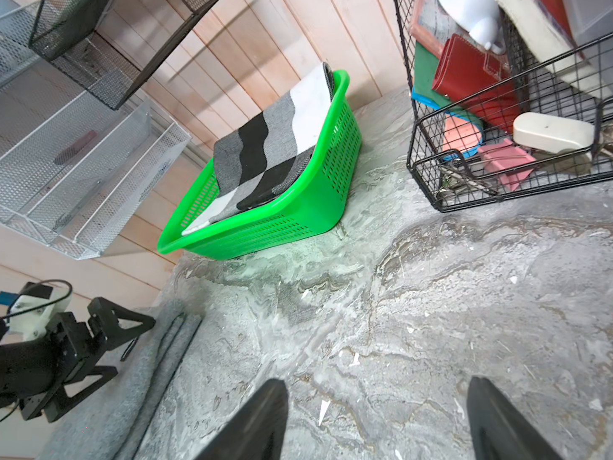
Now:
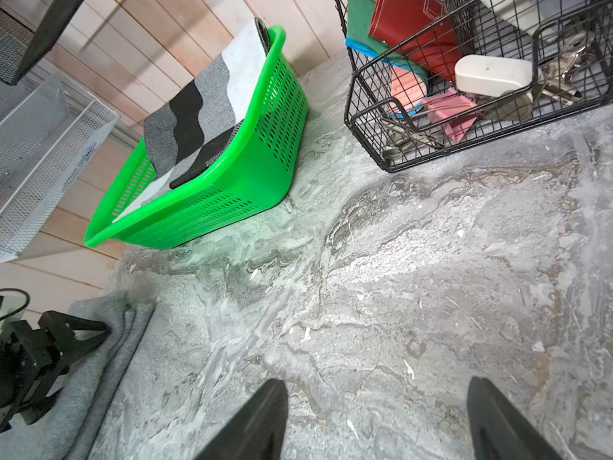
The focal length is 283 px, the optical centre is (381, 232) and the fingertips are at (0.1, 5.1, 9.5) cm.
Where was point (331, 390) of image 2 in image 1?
[379, 418]
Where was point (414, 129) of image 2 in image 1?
[471, 177]
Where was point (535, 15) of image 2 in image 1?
[596, 80]
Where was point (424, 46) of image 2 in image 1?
[485, 101]
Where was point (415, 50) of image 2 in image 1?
[476, 104]
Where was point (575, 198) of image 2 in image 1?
out of view
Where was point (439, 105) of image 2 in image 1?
[495, 155]
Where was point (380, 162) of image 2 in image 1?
[434, 202]
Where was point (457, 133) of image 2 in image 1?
[513, 182]
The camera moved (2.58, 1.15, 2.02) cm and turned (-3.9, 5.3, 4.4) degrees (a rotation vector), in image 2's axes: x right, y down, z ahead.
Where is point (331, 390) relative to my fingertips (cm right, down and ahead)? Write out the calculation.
Same point in image 1: (379, 418)
Lens distortion: small
With the camera's turn undone = (379, 418) rotated by (3.9, -5.3, -4.4) degrees = (366, 393)
Disparity in x = 366 - 331 = 35 px
Pixels from centre = 366 - 381 = -15 px
Depth = (focal length × move right - pixels from centre × move ahead) / disparity = (283 × 2.58 - (-15) × 2.02) / 35 = (730.14 - (-30.3)) / 35 = 760.44 / 35 = 21.7 cm
Right of the camera ≈ -3.8 cm
Down from the camera ≈ 11.3 cm
From the fingertips = (right, down, depth) - fingertips = (-3.8, 11.3, 21.7) - (0.1, 5.1, 9.5) = (-3.9, 6.2, 12.2) cm
Would closing now pinch that exact spot? no
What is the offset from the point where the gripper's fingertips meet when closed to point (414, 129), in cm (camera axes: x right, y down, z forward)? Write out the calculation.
Same point in image 1: (471, 177)
Lens distortion: small
With the camera's turn undone = (471, 177) rotated by (3.9, -5.3, -4.4) degrees = (439, 153)
Disparity in x = 439 - 414 = 25 px
Pixels from centre = 439 - 381 = 58 px
Depth = (focal length × move right - pixels from centre × move ahead) / disparity = (283 × 2.58 - 58 × 2.02) / 25 = (730.14 - 117.16) / 25 = 612.98 / 25 = 24.5 cm
Right of the camera ≈ 2.8 cm
Down from the camera ≈ -8.3 cm
From the fingertips = (right, down, depth) - fingertips = (2.8, -8.3, 24.5) - (0.1, 5.1, 9.5) = (2.7, -13.4, 15.0) cm
Would closing now pinch that exact spot? no
